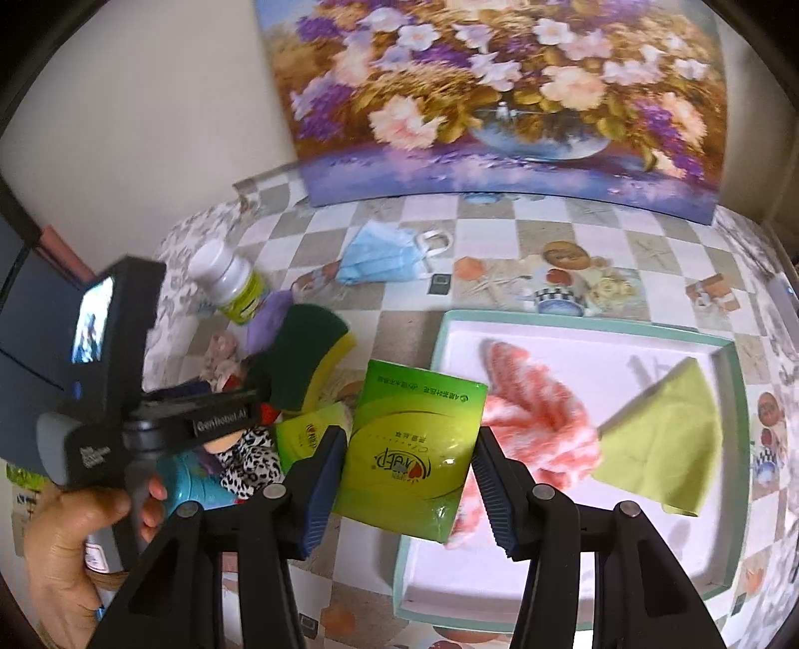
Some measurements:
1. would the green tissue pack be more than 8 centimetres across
no
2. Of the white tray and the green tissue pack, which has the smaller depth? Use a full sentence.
Between the green tissue pack and the white tray, the nearer to the camera turns out to be the green tissue pack.
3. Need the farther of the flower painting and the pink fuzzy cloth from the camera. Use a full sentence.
Ranking the flower painting and the pink fuzzy cloth by depth, the farther comes out as the flower painting.
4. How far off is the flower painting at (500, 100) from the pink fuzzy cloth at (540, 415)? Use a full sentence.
As the crow flies, the pink fuzzy cloth to the flower painting is 32.0 centimetres.
